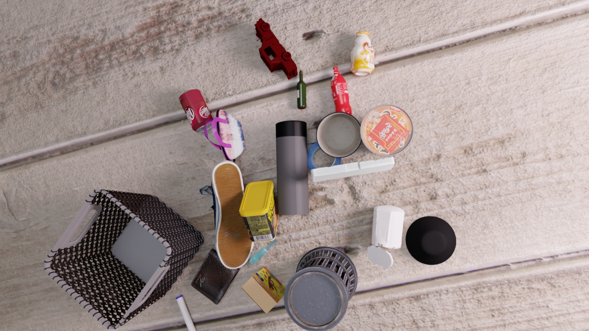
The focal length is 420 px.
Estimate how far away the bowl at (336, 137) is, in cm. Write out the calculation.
Edge pixels: (338, 112), (338, 157)
True size parallel to the image plane ~ 11.6 cm
Size in pixels = 157 - 112 = 45 px
Distance from the camera = focal length * true size / size in pixels = 420 * 11.6 / 45 = 108.3 cm
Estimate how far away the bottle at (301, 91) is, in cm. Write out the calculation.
Edge pixels: (300, 70), (302, 109)
True size parallel to the image plane ~ 10.5 cm
Size in pixels = sqrt((302 - 300)**2 + (109 - 70)**2) = 39 px
Distance from the camera = focal length * true size / size in pixels = 420 * 10.5 / 39 = 113.1 cm
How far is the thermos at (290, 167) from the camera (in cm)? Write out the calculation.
Edge pixels: (291, 120), (293, 215)
True size parallel to the image plane ~ 24.9 cm
Size in pixels = sqrt((293 - 291)**2 + (215 - 120)**2) = 95 px
Distance from the camera = focal length * true size / size in pixels = 420 * 24.9 / 95 = 110.1 cm
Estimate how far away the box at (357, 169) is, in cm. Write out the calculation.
Edge pixels: (311, 175), (394, 163)
True size parallel to the image plane ~ 20.8 cm
Size in pixels = sqrt((394 - 311)**2 + (175 - 163)**2) = 84 px
Distance from the camera = focal length * true size / size in pixels = 420 * 20.8 / 84 = 104.0 cm
